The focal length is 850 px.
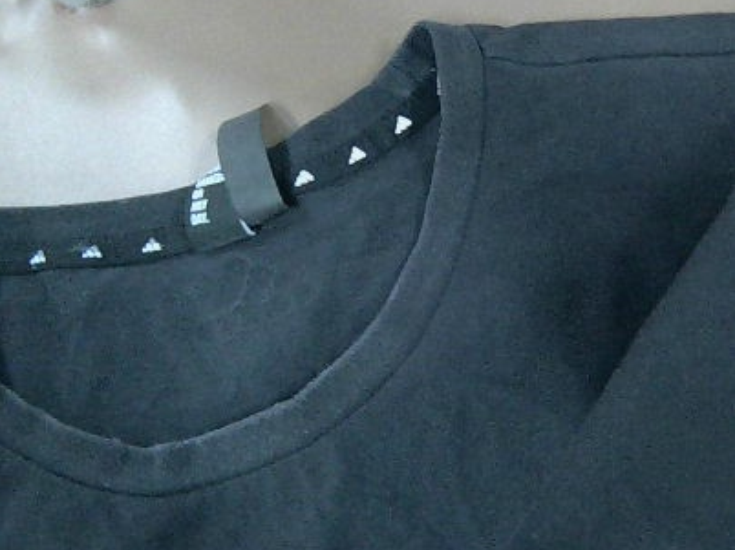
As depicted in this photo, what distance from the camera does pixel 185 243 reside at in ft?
1.016

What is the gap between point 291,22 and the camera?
33.2cm

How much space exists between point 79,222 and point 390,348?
0.126 meters

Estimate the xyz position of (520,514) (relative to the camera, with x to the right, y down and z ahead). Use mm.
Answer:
(46, 72, 250)

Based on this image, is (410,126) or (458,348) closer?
(458,348)

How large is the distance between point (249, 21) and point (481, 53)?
0.311 ft

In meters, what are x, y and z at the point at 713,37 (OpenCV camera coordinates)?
(0.119, -0.082, 0.283)

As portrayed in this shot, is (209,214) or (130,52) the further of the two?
(130,52)

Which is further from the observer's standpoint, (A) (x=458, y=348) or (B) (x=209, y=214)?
(B) (x=209, y=214)

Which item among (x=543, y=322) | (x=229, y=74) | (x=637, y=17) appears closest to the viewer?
(x=543, y=322)

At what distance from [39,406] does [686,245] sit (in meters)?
0.228

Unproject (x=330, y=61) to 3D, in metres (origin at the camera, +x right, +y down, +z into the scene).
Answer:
(-0.014, -0.081, 0.325)

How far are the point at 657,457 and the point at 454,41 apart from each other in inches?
6.28

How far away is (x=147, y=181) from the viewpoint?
0.327 meters

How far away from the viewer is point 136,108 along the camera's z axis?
1.098 ft

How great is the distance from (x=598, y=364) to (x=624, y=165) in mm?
69

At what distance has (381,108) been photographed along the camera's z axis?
30.3cm

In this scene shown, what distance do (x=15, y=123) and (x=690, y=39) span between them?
10.01 inches

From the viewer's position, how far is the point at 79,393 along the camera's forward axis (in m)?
0.304

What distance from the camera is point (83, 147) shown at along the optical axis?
0.335m

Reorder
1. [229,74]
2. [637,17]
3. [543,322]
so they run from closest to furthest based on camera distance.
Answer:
[543,322]
[637,17]
[229,74]

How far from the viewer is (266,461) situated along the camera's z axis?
27.7cm

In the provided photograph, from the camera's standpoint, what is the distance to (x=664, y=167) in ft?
0.897
